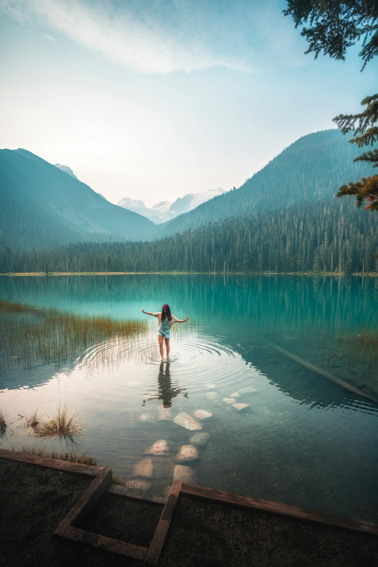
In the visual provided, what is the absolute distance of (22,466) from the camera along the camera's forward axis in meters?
5.41

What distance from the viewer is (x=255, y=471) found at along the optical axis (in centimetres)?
675

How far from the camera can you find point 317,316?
1192 inches

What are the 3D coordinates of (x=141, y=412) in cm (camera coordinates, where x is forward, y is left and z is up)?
(969, 160, -433)

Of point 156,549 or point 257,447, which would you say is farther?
point 257,447

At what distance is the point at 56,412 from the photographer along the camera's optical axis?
9656 millimetres

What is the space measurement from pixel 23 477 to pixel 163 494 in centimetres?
268

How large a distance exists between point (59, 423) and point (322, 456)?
7.28 m

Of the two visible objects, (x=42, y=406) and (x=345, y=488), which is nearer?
(x=345, y=488)

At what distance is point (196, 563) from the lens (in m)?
3.58

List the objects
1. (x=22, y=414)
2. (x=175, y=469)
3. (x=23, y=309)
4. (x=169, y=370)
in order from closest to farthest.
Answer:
(x=175, y=469) → (x=22, y=414) → (x=169, y=370) → (x=23, y=309)

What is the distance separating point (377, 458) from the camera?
731 centimetres

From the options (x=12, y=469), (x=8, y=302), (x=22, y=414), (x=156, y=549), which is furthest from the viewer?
(x=8, y=302)

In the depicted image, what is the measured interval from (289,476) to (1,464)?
5992 mm

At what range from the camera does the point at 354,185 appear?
30.2 ft

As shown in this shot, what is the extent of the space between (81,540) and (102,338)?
56.2 ft

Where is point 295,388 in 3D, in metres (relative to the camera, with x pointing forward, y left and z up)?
(12.05, -4.45, -4.35)

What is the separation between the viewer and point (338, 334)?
22.0 metres

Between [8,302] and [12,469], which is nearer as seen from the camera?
[12,469]

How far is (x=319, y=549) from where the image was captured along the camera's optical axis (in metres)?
3.72

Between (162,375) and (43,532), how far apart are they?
30.8ft

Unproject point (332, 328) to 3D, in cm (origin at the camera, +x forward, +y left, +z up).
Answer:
(2428, -1207, -374)

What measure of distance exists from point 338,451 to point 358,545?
4.35m
